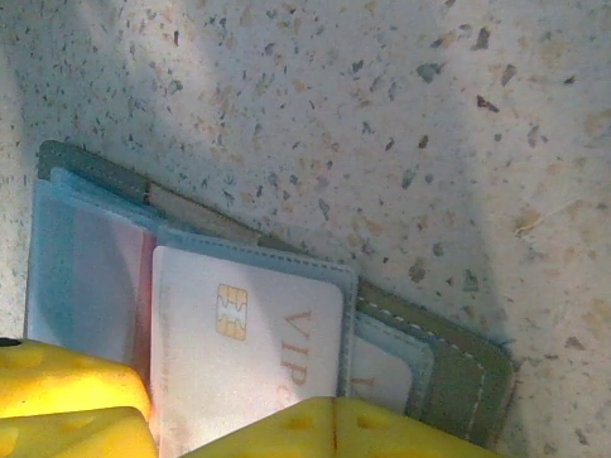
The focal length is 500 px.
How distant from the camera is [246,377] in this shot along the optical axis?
0.106 meters

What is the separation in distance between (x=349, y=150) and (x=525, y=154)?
0.108 feet

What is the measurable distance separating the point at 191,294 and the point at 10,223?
0.433 feet

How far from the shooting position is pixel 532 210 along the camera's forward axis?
0.073m

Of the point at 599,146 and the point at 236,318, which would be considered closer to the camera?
the point at 599,146

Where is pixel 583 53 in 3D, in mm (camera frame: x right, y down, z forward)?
(39, -25, 67)

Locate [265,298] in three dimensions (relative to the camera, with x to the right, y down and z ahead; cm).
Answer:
(-0.8, 1.4, 10.1)

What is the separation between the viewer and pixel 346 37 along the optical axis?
9.3 centimetres

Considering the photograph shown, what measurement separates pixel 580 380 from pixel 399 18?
66mm

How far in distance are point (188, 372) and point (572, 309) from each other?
0.084 meters

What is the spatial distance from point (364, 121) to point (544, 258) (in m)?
0.040

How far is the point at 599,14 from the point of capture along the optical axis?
66mm

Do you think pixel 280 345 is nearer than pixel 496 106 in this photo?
No

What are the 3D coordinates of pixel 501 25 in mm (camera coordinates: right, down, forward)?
(30, -31, 74)

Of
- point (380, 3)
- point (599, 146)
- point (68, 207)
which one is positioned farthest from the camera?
point (68, 207)

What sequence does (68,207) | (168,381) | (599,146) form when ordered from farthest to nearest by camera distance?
(68,207), (168,381), (599,146)

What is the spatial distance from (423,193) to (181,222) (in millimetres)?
65

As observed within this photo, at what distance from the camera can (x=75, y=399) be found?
119mm

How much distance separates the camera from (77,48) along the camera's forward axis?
0.521 feet

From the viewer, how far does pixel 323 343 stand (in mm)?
94

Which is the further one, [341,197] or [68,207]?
[68,207]

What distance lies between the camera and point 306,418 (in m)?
0.080

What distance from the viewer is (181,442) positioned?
0.121 metres
